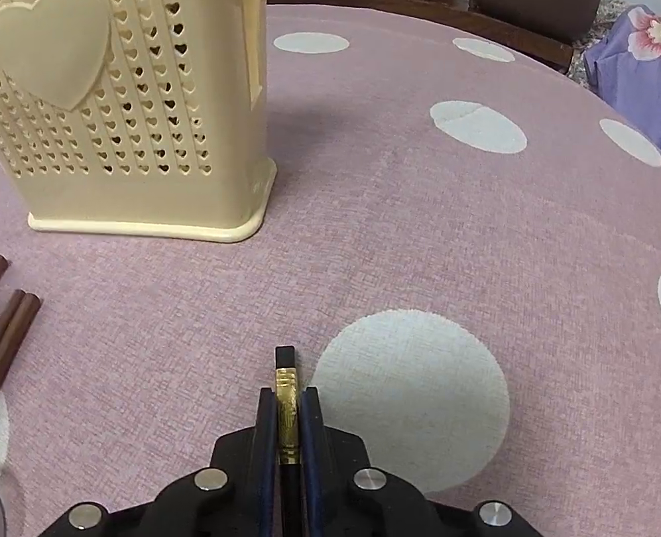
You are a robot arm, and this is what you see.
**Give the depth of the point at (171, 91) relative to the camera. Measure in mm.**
119 mm from the camera.

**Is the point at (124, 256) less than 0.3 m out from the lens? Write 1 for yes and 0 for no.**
1

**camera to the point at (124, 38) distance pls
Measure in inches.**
It's about 4.0 in away.

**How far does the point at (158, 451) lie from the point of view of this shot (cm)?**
Roughly 11.3 cm from the viewpoint.

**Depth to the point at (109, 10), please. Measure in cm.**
Estimated at 9.3 cm.

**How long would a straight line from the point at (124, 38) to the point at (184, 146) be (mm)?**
I get 47 mm.

